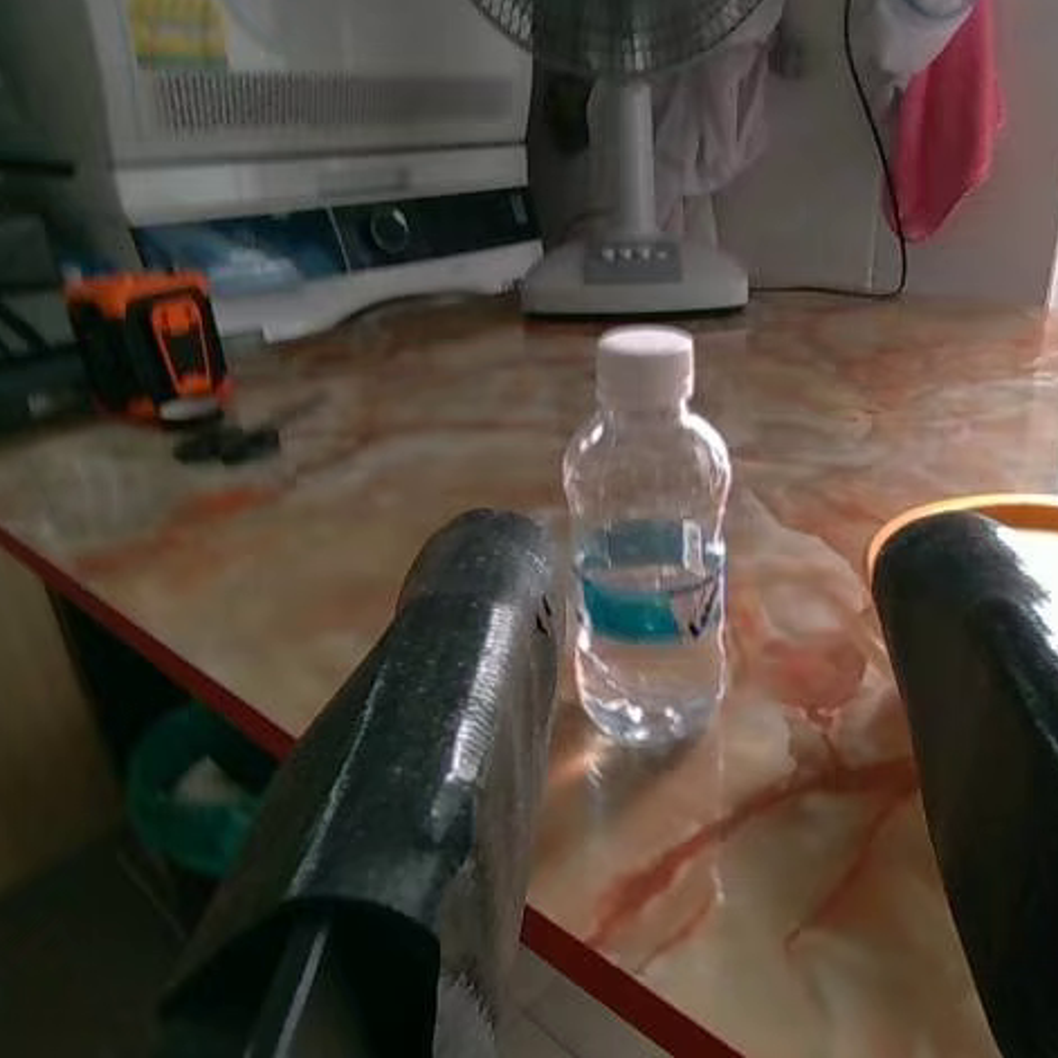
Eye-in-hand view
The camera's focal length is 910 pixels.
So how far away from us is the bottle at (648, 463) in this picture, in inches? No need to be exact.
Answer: 11 in.
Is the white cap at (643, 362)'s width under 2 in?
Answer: Yes.
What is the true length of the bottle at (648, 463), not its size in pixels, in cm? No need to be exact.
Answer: 14 cm.
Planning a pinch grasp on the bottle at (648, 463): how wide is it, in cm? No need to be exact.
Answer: 5 cm.
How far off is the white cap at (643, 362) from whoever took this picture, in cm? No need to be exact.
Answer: 26 cm.
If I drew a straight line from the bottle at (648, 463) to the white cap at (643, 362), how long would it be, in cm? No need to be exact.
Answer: 3 cm.
